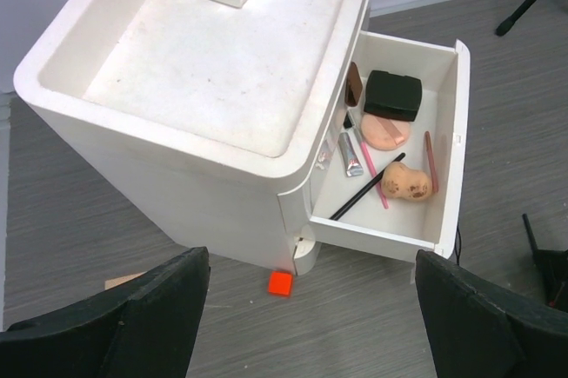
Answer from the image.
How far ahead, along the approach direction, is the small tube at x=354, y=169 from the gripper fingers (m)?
Approximately 0.225m
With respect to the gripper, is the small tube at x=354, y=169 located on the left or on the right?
Right
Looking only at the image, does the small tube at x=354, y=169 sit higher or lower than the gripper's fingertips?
Higher
